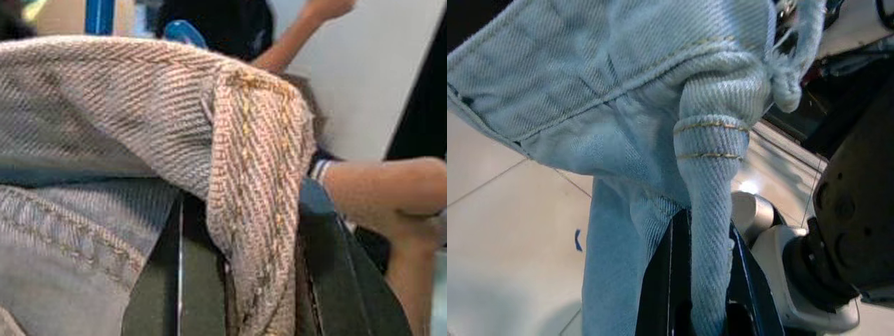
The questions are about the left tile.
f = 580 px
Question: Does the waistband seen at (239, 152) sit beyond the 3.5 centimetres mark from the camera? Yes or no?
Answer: yes

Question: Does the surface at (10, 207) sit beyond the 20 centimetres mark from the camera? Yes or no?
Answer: no

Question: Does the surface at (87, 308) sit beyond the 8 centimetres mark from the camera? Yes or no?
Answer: yes

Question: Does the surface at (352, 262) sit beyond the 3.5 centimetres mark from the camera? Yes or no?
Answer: yes

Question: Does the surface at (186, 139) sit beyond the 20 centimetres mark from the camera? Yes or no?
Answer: no

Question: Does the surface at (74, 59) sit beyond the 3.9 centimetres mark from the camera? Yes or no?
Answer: yes

